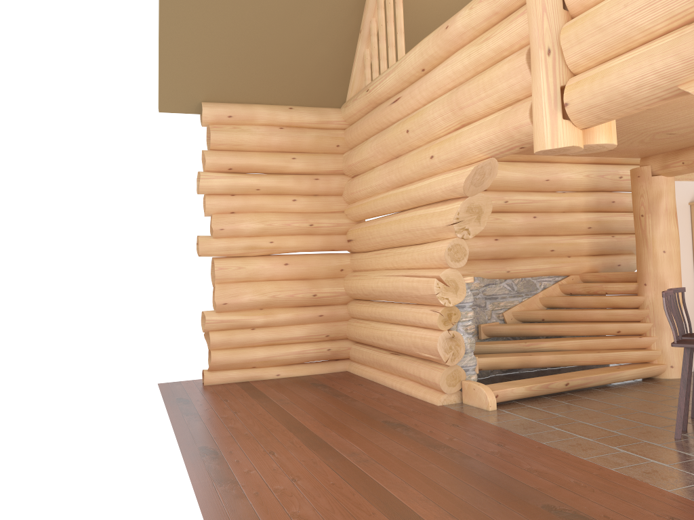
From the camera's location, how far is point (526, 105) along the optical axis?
17.9 feet

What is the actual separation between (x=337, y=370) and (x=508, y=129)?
5472mm

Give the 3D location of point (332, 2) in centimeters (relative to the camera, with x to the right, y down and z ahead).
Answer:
(-22, -385, 898)

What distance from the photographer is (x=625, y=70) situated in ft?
14.3

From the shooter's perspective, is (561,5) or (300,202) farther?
(300,202)

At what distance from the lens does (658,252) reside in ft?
26.9

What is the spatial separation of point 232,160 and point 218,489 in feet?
19.1

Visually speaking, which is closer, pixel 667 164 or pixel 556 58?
pixel 556 58

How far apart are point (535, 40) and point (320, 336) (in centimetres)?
602

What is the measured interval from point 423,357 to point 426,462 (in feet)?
8.58

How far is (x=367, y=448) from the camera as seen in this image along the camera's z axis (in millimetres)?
5532

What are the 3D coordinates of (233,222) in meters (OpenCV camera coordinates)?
(-1.77, -0.59, 9.37)

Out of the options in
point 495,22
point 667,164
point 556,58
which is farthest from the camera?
point 667,164

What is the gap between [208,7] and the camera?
8501 mm

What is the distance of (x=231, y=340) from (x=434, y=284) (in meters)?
3.74

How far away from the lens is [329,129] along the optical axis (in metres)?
10.0

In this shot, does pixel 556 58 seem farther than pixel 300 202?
No

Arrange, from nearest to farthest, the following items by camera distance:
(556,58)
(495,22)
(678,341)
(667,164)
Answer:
(556,58), (678,341), (495,22), (667,164)

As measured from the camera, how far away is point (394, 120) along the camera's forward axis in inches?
330

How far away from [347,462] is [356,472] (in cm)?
28

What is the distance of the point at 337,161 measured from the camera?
9.97 metres

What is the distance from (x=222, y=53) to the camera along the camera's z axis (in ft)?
29.4

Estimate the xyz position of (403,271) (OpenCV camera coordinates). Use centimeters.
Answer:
(77, 15, 813)
